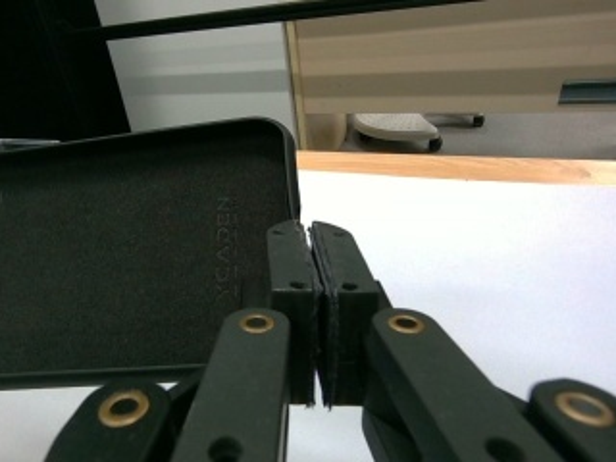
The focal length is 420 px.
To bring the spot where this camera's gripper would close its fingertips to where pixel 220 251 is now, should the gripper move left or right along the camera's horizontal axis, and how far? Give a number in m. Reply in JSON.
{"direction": "left", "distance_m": 0.034}

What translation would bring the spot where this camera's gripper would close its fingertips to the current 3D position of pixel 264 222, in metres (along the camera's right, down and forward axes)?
(-0.017, -0.010, 0.062)

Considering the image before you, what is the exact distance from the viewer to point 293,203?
0.576ft

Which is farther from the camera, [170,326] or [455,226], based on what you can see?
[455,226]

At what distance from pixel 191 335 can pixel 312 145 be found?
1.564 metres

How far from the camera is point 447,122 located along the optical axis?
6.891ft

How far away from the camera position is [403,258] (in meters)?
0.299

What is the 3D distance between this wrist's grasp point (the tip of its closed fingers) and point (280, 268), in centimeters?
2.4

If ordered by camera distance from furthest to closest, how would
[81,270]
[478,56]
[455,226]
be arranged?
[478,56], [455,226], [81,270]

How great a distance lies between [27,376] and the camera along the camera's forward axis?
5.28 inches

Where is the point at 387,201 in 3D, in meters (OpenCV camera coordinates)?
(0.067, -0.025, 0.366)

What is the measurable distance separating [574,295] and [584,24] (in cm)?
118.3

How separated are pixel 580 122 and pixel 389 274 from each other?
6.916 ft

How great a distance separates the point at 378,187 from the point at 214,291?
0.850ft

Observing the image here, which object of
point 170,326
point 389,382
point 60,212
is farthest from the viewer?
point 60,212

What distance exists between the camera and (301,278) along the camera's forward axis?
8.4 centimetres

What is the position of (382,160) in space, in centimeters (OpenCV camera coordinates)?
(8.3, -7.9, 48.3)

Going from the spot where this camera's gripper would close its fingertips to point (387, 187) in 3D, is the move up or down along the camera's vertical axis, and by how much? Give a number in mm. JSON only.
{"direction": "up", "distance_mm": 46}

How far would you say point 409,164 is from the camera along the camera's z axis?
1.540 feet

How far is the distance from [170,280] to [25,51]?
1498 mm

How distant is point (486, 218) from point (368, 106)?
1.186m

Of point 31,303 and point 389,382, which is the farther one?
point 31,303

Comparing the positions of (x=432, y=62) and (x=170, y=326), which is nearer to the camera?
(x=170, y=326)

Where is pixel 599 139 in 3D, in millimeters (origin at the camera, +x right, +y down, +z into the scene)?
(1179, -372, 1807)

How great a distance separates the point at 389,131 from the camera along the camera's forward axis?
6.123 ft

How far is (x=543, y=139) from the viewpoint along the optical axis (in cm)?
186.8

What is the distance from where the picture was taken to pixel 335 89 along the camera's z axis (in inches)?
56.82
